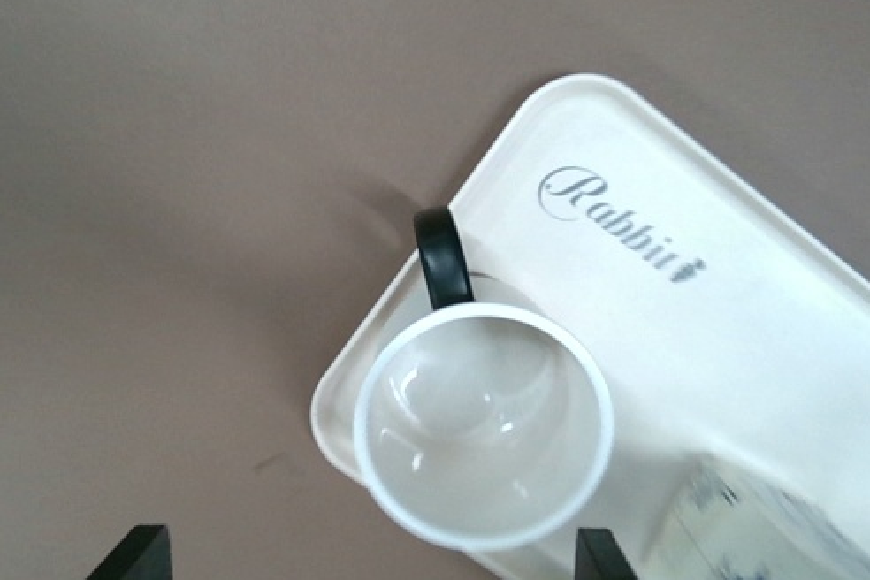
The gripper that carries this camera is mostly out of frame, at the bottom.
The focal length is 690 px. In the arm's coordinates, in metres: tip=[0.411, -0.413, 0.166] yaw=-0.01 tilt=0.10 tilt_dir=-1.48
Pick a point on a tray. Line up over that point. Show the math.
Tray: pixel (764, 317)
Going straight down, the gripper lands at: (390, 372)
Offset right in the image ≈ 0.179 m
Offset up in the image ≈ 0.022 m
Image right, in the arm's axes = (cos(yaw), sin(yaw)) = (cos(-0.01), sin(-0.01)) = (1.000, -0.010)
Image up, in the arm's axes = (-sin(yaw), cos(yaw)) = (0.010, 1.000)
Move = offset right × image right + offset up × image up = 0.179 × (1.000, -0.010) + 0.022 × (0.010, 1.000) = (0.179, 0.020) m
New position = tip + move = (0.411, -0.413) + (0.179, 0.020) = (0.590, -0.393) m
Distance to move = √(0.179² + 0.020²) = 0.180 m
Lined up to begin with (within 0.02 m)? 0.180 ≥ 0.02, so no
